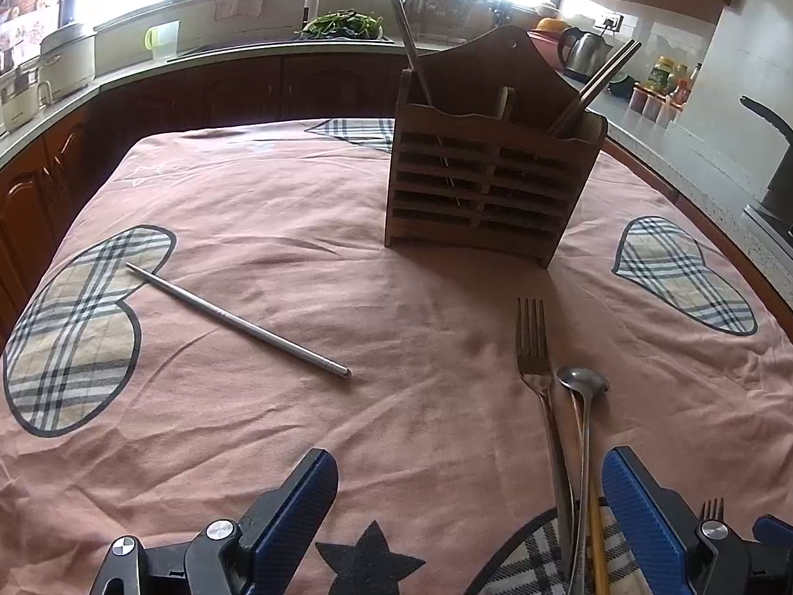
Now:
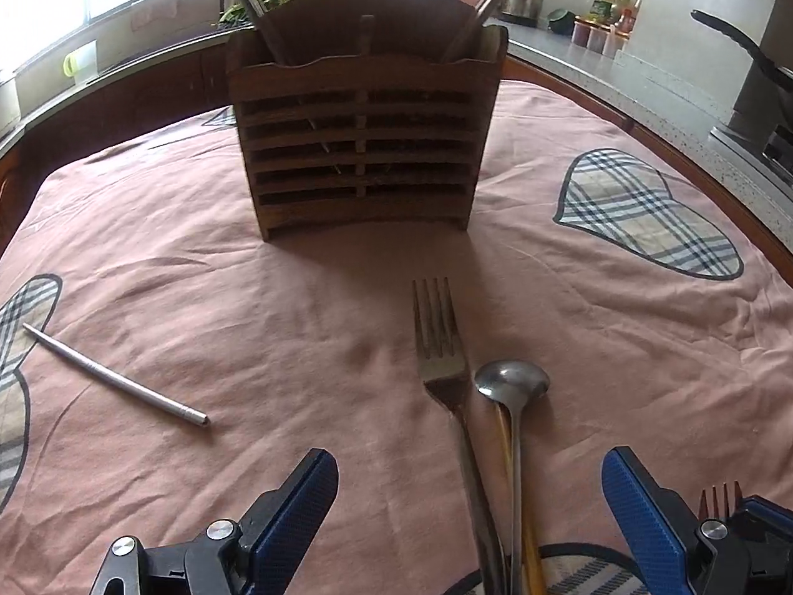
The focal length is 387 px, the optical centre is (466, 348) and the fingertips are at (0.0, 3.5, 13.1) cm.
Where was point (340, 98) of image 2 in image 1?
[471, 147]
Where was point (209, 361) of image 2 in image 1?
[349, 328]
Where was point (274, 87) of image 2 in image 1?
[428, 126]
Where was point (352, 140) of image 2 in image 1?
[474, 182]
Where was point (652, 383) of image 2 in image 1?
[678, 400]
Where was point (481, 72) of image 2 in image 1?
[585, 151]
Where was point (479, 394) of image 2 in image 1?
[560, 386]
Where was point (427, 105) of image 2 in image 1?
[535, 166]
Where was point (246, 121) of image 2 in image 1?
[400, 147]
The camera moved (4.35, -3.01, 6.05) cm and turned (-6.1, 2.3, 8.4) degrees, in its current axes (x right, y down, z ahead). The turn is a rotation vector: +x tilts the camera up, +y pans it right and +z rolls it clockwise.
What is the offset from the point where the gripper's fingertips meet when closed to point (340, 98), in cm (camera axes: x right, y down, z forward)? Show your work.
Same point in image 1: (471, 147)
Lens distortion: too large to triangulate
Estimated depth ≈ 16.3 cm
Right of the camera ≈ -6.6 cm
Down from the camera ≈ -13.0 cm
Offset = (right, down, depth) - fingertips = (-6.6, -13.0, 16.3) - (0.0, 3.5, 13.1) = (-6.6, -16.5, 3.2) cm
Is that point where the fingertips would close? no
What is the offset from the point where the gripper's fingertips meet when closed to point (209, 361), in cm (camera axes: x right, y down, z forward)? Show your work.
Same point in image 1: (349, 328)
Lens distortion: too large to triangulate
Estimated depth ≈ 16.0 cm
Right of the camera ≈ -12.6 cm
Down from the camera ≈ 0.6 cm
Offset = (right, down, depth) - fingertips = (-12.6, 0.6, 16.0) - (0.0, 3.5, 13.1) = (-12.6, -2.9, 2.9) cm
Is that point where the fingertips would close? no
